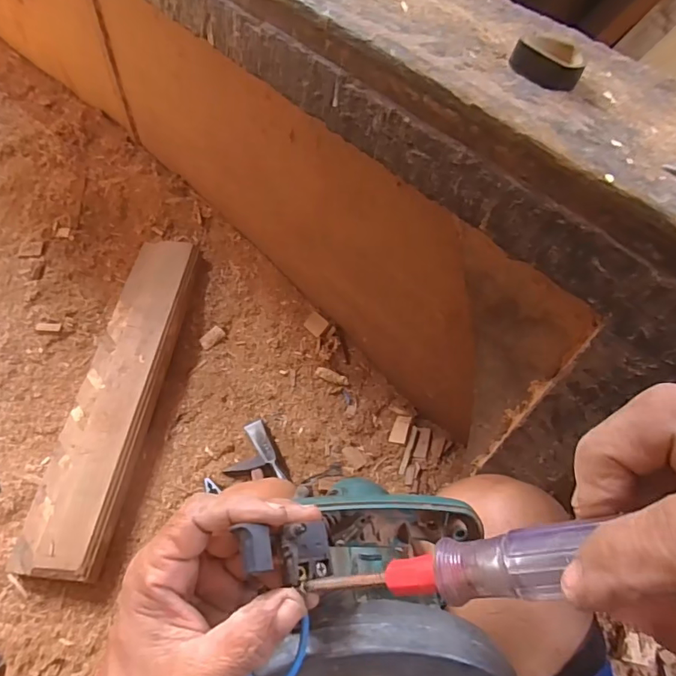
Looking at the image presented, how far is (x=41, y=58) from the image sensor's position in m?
1.268

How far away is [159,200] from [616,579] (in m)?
1.100

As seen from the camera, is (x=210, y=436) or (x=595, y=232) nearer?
(x=595, y=232)

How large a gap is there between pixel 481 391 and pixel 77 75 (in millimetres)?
1270

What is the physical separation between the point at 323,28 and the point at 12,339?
81.9 centimetres

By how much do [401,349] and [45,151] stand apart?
1.052 metres

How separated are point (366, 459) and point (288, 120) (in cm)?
54.2

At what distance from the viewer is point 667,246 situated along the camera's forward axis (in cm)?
27.7

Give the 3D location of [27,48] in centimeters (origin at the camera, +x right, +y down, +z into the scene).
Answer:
(-84.0, -78.5, 127.8)

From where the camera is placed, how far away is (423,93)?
1.100 ft

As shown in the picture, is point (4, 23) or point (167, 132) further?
point (4, 23)

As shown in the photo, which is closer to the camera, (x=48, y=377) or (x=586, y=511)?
(x=586, y=511)

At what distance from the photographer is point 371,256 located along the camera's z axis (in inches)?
27.17

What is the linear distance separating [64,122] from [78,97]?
8.2cm

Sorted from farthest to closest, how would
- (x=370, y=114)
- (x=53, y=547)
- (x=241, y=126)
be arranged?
(x=241, y=126) > (x=53, y=547) > (x=370, y=114)

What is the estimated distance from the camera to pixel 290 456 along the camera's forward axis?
79.7 cm

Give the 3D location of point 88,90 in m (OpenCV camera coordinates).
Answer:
(-0.626, -0.622, 1.185)

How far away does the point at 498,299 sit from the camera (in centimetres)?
43.3

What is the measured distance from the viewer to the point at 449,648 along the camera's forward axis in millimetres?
260

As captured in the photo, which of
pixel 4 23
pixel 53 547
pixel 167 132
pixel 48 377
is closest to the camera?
pixel 53 547

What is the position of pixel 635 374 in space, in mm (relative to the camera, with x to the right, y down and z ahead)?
(210, 26, 333)

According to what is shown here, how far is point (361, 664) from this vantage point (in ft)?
0.829

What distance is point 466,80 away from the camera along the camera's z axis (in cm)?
32.0
